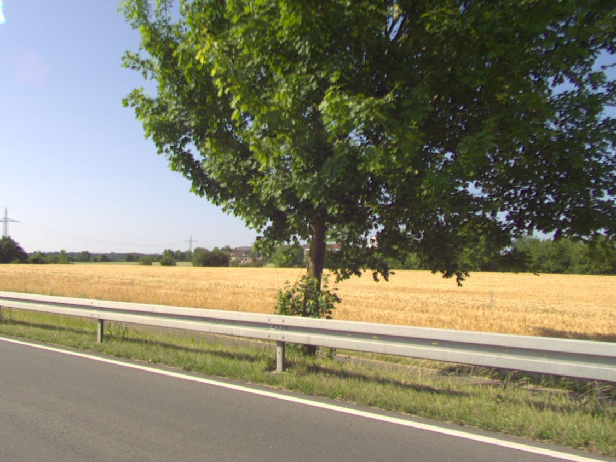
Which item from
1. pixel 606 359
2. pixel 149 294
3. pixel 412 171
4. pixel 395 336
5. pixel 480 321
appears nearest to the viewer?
pixel 412 171

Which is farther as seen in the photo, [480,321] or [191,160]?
[480,321]

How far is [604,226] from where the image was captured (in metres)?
8.81

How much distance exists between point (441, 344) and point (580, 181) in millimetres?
7218

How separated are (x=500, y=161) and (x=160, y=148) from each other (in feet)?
19.4

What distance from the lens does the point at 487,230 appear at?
9591 millimetres

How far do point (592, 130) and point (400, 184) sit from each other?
104 inches

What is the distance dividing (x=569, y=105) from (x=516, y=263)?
2718 mm

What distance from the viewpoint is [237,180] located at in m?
8.45

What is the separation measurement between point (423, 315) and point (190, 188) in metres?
12.5

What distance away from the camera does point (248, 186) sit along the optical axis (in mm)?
8593

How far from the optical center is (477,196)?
25.0 feet

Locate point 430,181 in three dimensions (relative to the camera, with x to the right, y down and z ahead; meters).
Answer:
(1.52, -0.60, 7.02)

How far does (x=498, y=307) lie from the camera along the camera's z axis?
22.6 metres

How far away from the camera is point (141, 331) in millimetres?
11245

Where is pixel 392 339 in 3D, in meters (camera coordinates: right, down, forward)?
(2.40, 3.02, 15.80)

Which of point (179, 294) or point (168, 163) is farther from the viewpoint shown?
point (179, 294)

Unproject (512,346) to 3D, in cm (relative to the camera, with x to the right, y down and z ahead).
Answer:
(513, 285, 1423)

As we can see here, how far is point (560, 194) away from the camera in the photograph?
29.6 feet

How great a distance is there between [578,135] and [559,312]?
47.9 ft

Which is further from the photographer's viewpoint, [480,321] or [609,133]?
[480,321]

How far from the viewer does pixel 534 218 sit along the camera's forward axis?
31.1ft

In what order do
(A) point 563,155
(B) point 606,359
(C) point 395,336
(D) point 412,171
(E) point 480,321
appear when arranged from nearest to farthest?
1. (D) point 412,171
2. (A) point 563,155
3. (B) point 606,359
4. (C) point 395,336
5. (E) point 480,321
